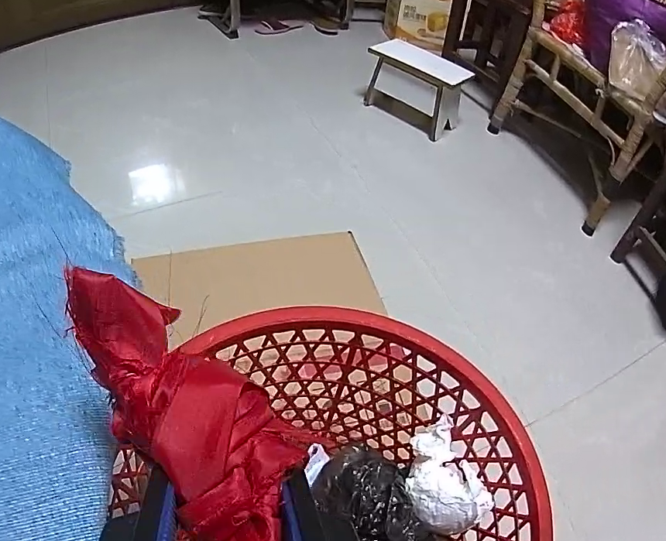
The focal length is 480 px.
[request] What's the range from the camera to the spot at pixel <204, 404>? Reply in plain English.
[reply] From the viewpoint of this photo, the spot at pixel <204, 404> is 11.1 cm away.
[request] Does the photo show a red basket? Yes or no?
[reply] yes
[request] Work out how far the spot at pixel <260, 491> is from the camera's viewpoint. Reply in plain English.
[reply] The depth of the spot at pixel <260, 491> is 10.1 cm.
